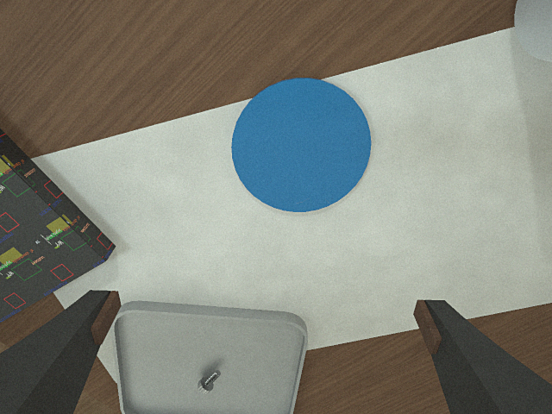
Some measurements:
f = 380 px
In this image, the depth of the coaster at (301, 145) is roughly 259 millimetres.
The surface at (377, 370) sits 372 millimetres from the camera.
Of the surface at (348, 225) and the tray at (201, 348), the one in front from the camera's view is the surface at (348, 225).
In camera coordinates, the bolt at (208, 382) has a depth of 358 millimetres.
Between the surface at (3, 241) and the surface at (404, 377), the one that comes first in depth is the surface at (3, 241).
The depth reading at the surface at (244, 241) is 300 millimetres.
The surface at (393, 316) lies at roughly 338 millimetres from the camera.
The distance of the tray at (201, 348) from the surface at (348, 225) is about 177 millimetres.
